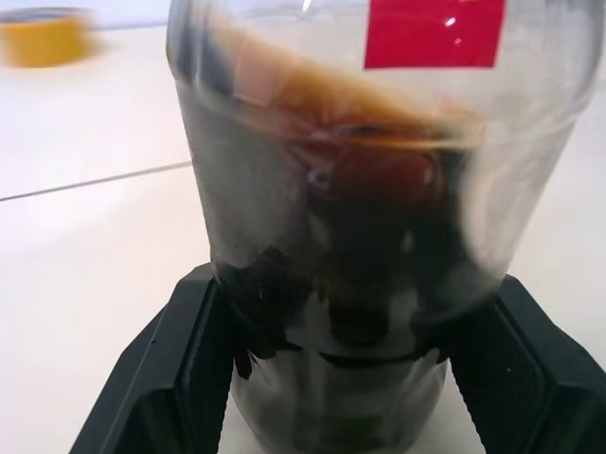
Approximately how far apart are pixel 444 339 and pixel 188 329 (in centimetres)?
4.5

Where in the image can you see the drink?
(364, 288)

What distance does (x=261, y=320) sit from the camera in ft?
0.211

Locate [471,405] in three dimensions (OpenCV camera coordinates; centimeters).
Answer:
(3.6, 3.8, 8.1)

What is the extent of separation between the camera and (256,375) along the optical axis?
7.3 centimetres

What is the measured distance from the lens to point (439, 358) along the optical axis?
69 mm

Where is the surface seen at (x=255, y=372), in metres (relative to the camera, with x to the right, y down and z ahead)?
(-0.009, 0.027, 0.072)

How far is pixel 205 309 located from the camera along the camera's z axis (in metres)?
0.067

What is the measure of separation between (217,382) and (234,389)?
0.042 ft

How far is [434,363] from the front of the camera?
6.9cm

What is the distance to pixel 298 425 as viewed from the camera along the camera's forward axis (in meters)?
0.080

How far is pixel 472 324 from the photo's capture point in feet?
0.213

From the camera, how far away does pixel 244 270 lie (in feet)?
0.214

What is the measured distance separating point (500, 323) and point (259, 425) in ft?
0.195

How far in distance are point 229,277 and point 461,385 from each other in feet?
0.174
